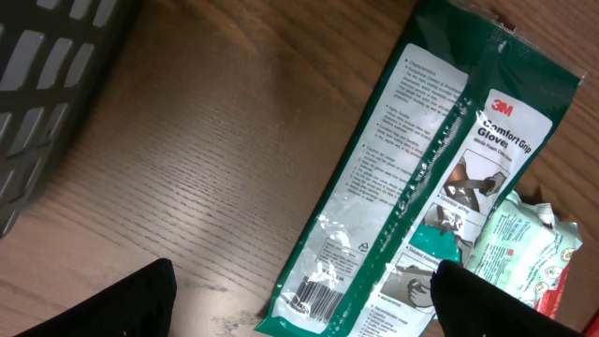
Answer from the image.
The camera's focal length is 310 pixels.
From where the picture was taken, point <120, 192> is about 23.0 cm away.
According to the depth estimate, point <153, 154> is 22.6 cm from the camera.
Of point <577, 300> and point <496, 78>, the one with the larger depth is point <577, 300>.
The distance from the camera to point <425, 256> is 24.3 cm.
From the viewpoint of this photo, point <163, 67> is 21.3 cm away.
